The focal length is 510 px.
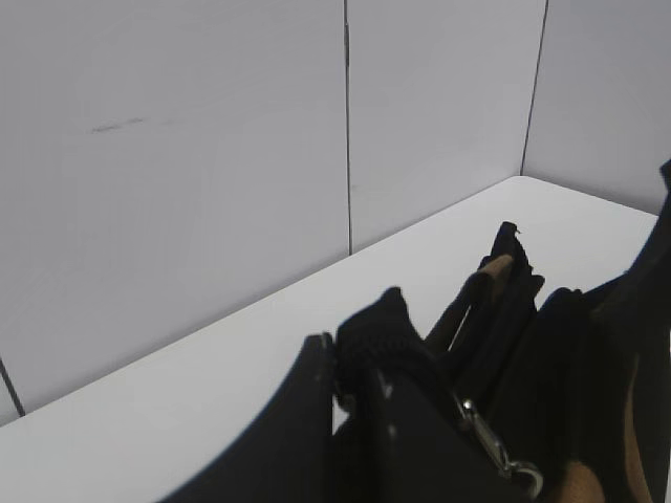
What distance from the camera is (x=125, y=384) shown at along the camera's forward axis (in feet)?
1.538

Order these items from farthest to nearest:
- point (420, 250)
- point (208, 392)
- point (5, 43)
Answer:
point (420, 250)
point (208, 392)
point (5, 43)

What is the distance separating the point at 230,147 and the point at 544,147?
0.546 metres

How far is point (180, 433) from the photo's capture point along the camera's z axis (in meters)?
0.424

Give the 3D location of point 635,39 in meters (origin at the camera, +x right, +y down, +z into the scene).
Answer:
(0.388, -0.258, 0.677)

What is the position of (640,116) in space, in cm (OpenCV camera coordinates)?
(41.0, -16.4, 70.7)

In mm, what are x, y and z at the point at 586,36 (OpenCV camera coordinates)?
(344, -279, 720)

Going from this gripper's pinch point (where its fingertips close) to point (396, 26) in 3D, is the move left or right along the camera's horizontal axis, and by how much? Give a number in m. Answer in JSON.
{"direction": "right", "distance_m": 0.062}

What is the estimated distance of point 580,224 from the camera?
0.685 metres

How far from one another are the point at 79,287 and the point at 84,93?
0.539 ft

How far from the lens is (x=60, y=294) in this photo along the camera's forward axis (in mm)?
440

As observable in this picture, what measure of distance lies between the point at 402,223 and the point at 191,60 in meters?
0.367

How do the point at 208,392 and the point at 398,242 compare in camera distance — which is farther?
the point at 398,242

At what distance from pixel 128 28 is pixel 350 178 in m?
0.292

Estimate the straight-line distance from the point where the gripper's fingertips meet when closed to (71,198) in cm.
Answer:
37.1

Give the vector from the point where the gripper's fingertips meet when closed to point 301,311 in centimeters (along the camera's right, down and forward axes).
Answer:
(-4.2, 4.8, 43.3)

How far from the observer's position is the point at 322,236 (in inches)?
24.28

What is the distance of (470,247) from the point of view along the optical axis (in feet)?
2.134

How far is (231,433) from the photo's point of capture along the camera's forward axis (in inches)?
16.59

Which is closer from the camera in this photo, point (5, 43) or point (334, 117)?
point (5, 43)

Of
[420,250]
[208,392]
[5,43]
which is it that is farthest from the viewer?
[420,250]

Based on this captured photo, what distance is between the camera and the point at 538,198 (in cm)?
75.8

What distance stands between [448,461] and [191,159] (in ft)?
1.440

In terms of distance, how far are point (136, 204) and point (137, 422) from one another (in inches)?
7.26

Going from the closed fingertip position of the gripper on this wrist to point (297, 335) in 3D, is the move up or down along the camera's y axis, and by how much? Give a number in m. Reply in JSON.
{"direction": "down", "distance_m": 0.068}

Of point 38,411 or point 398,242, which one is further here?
point 398,242

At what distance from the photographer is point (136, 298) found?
488 millimetres
